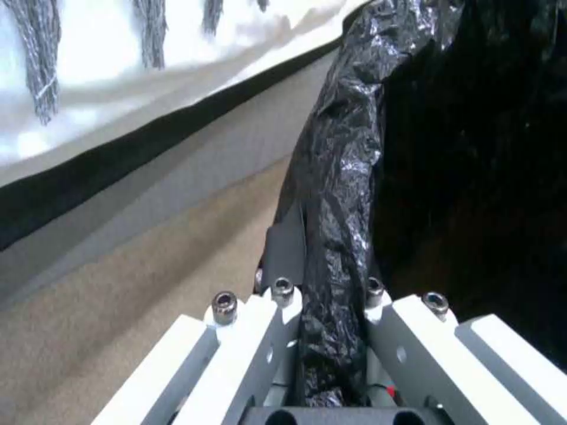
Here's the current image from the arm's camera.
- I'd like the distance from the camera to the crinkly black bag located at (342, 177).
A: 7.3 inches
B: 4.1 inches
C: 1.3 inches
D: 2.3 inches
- B
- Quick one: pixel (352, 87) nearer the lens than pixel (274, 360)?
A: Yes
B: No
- B
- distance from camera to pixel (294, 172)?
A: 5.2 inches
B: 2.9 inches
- A
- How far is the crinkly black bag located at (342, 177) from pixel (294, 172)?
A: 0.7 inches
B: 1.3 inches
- B
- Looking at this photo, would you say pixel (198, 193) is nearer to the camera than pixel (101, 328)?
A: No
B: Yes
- A
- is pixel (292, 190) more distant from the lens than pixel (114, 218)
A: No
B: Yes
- A
